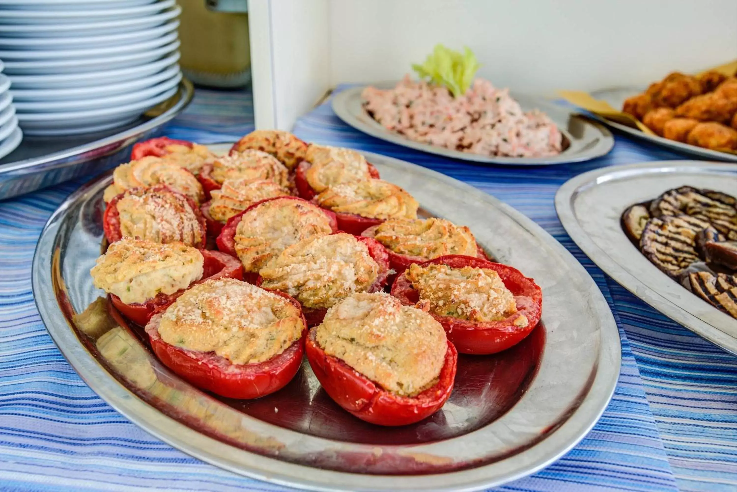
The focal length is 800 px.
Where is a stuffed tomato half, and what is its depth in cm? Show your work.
Location: (231, 339)
Opposite edges: (146, 330), (304, 345)
Size in pixels = √((304 − 146)² + (345 − 330)²) = 159 px
Real size ≈ 10.1 cm
Distance = focal length × real size ÷ size in pixels = 800 × 10.1 ÷ 159 = 50.8 cm
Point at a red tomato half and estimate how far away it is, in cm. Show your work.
Location: (227, 371)
Opposite edges: (153, 352), (296, 373)
Size in pixels = √((296 − 153)² + (373 − 352)²) = 145 px
Real size ≈ 9.0 cm
Distance = focal length × real size ÷ size in pixels = 800 × 9.0 ÷ 145 = 49.7 cm
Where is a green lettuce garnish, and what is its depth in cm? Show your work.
Location: (449, 68)
Opposite edges: (413, 64), (475, 73)
Size in pixels = √((475 − 413)² + (73 − 64)²) = 63 px
Real size ≈ 7.7 cm
Distance = focal length × real size ÷ size in pixels = 800 × 7.7 ÷ 63 = 97.8 cm
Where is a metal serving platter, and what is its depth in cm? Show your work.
Location: (567, 121)
Opposite edges: (332, 108), (613, 143)
Size in pixels = √((613 − 332)² + (143 − 108)²) = 283 px
Real size ≈ 32.4 cm
Distance = focal length × real size ÷ size in pixels = 800 × 32.4 ÷ 283 = 91.6 cm
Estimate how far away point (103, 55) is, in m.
0.735
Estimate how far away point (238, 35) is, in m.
0.973
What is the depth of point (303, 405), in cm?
51.1
